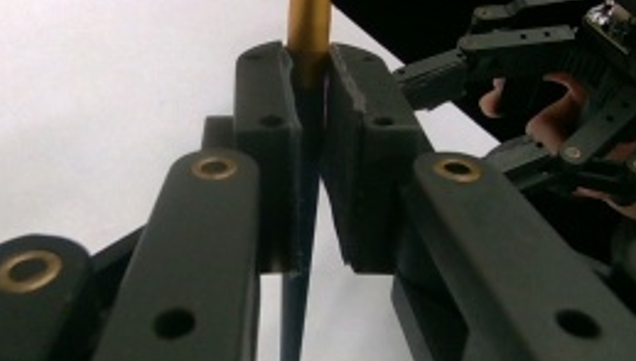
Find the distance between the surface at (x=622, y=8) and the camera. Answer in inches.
9.2
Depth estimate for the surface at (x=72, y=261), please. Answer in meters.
0.060
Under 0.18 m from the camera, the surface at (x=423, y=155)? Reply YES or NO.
YES
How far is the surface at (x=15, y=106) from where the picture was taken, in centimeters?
24.2
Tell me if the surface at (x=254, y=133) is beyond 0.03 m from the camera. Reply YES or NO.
YES
